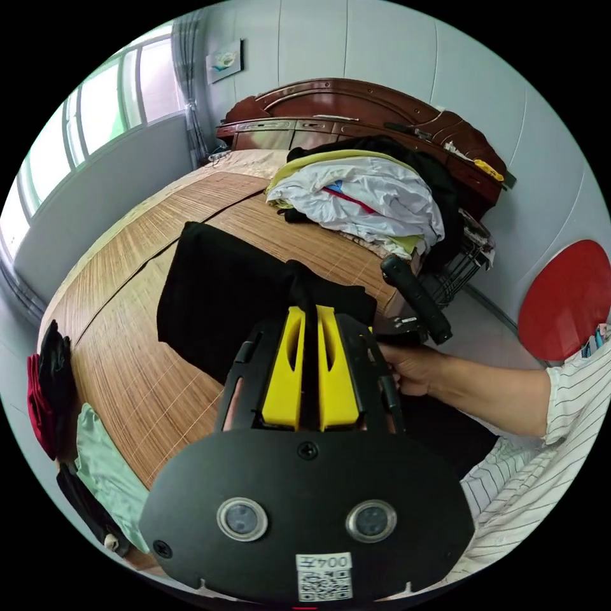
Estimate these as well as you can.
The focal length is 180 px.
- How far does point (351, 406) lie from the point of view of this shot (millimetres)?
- Approximately 65 mm.
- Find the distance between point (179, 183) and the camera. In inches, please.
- Close to 42.1 in.
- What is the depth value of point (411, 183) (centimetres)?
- Somewhere near 49.5 cm.
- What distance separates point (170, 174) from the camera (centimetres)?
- Estimated at 147.9 cm.
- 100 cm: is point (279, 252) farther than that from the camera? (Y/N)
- N
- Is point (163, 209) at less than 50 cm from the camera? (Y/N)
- N
